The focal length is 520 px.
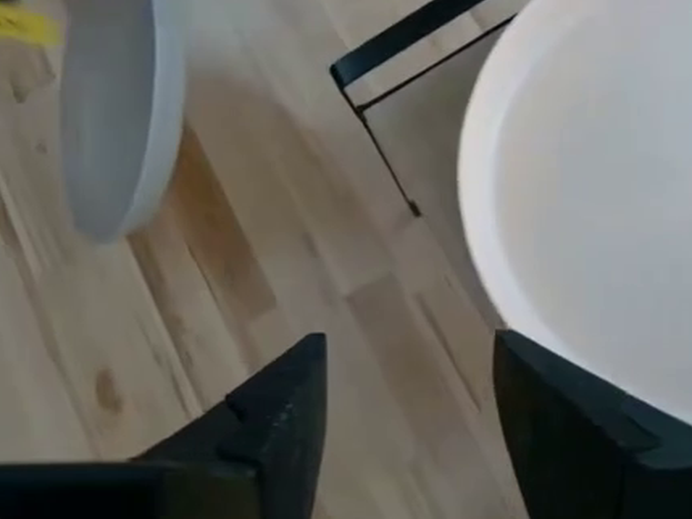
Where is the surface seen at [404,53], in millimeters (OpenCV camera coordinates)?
(22, -76, 195)

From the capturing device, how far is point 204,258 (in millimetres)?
399

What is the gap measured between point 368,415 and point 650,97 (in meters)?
0.255

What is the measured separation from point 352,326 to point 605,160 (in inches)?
8.50

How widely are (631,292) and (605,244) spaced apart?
19 millimetres

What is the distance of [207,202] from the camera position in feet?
1.329

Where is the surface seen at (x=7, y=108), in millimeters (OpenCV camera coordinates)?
(-294, -131, 463)

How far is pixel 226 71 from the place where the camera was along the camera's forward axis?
0.416 meters

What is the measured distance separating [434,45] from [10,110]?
0.421 metres

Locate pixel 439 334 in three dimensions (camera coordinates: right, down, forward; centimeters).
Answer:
(6.3, 5.1, 35.0)

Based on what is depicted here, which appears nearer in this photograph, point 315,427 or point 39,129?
point 315,427

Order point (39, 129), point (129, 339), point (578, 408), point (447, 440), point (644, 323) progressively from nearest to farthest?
point (578, 408)
point (644, 323)
point (447, 440)
point (129, 339)
point (39, 129)

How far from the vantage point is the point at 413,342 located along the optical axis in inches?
13.94

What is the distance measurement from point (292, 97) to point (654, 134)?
0.900ft

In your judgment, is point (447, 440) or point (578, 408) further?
point (447, 440)

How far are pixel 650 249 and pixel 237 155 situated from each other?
0.993 ft

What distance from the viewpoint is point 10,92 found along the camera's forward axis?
46.4 cm

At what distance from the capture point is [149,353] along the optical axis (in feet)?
1.311

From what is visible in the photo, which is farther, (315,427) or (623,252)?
(623,252)

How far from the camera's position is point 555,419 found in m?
0.076

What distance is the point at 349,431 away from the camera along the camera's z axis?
1.168 ft

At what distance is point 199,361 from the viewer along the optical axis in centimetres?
38.9

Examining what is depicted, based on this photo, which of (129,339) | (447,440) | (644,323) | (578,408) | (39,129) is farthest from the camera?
(39,129)
